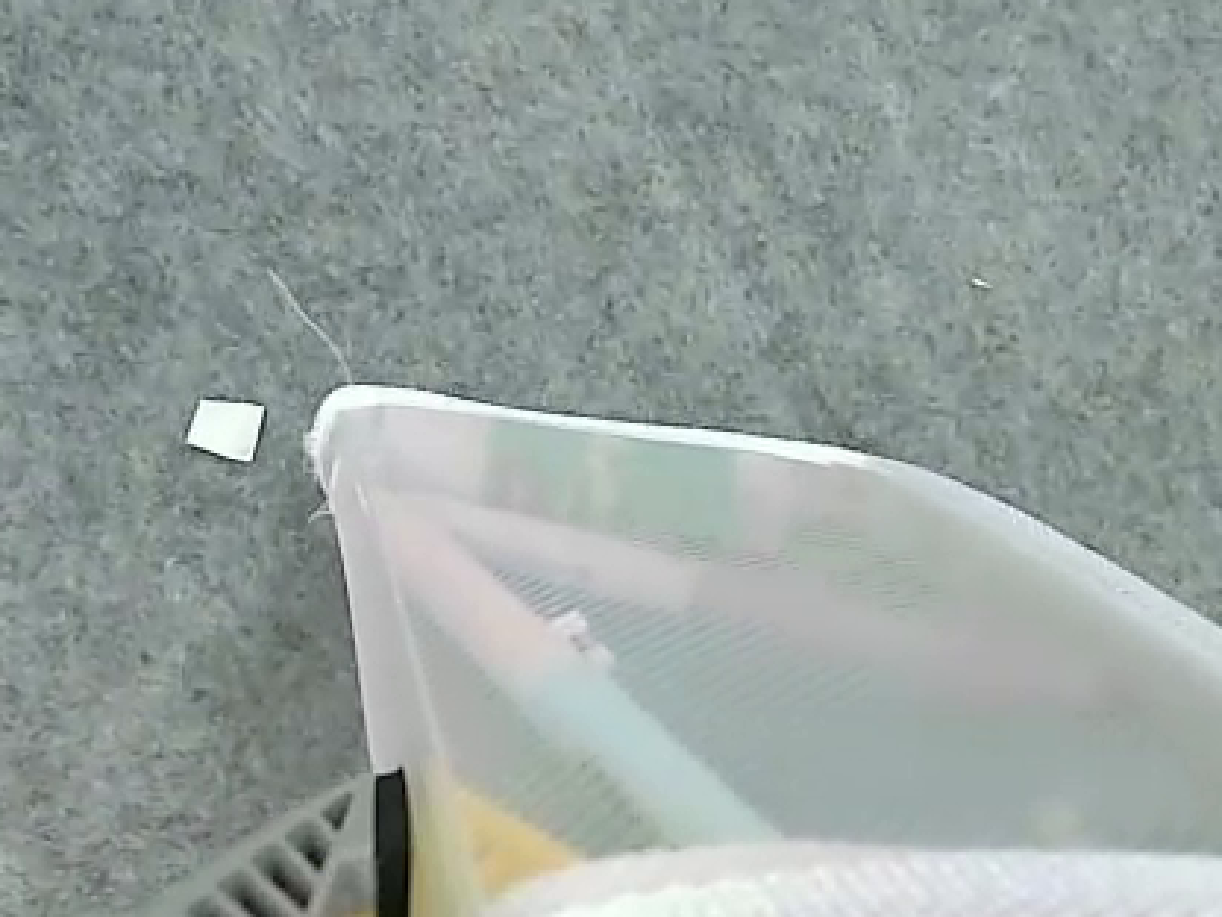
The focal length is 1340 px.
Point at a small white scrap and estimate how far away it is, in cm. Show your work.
Pixel: (227, 433)
Opposite edges: (192, 419), (263, 437)
Size in pixels = √((263 - 192)² + (437 - 419)²) = 73 px
Real size ≈ 1.5 cm
Distance from the camera = focal length · real size / size in pixels = 1340 · 1.5 / 73 = 27.5 cm
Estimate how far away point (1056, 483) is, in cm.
32.0
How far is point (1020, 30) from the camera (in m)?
0.32
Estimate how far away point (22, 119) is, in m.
0.28
